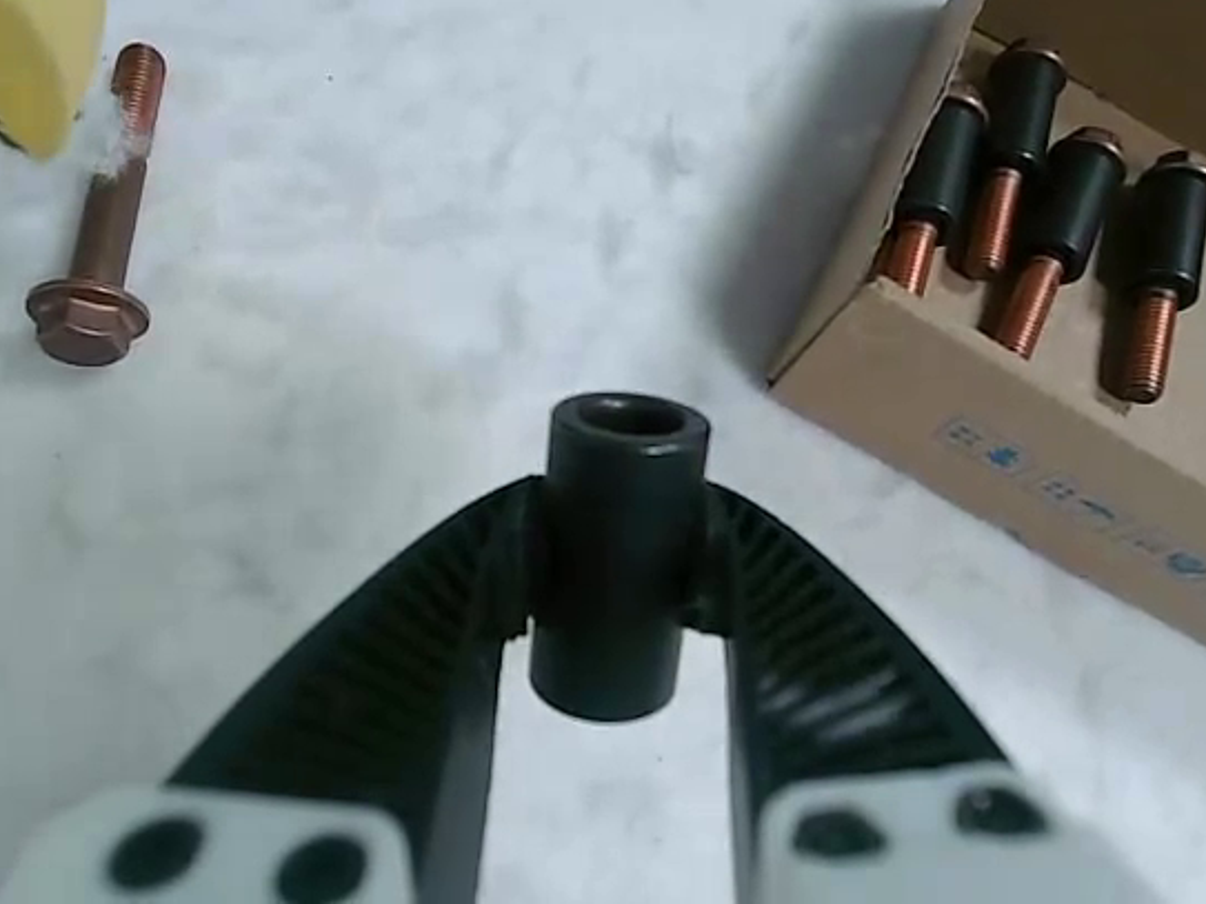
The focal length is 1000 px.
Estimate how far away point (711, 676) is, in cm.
20.2
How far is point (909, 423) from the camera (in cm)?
20.9
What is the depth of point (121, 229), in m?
0.21
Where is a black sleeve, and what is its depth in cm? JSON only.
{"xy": [616, 549], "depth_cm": 12.2}
